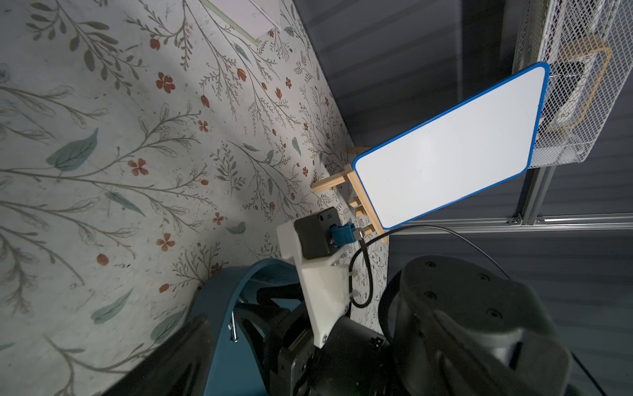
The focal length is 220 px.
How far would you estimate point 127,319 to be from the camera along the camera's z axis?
165mm

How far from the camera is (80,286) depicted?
146 millimetres

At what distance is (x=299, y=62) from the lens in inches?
16.10

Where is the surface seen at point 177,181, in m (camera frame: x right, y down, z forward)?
(-0.127, -0.014, 0.205)

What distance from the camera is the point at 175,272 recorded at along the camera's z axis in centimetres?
19.7

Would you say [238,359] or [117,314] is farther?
[238,359]

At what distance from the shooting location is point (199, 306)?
0.194 m

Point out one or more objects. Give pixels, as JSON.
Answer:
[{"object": "screw", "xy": [234, 325]}]

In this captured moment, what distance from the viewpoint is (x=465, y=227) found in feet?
2.676

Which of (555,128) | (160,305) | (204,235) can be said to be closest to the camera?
(160,305)

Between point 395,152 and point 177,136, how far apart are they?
30.7 cm

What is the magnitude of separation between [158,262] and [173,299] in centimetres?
3.4

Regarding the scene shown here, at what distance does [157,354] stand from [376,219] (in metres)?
0.414

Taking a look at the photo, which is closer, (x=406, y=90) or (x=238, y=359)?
(x=238, y=359)

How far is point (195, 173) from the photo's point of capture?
22.0cm

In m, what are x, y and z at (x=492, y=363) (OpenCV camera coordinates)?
(0.052, 0.046, 0.065)

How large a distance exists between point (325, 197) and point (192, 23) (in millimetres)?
317

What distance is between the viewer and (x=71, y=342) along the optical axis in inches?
5.52
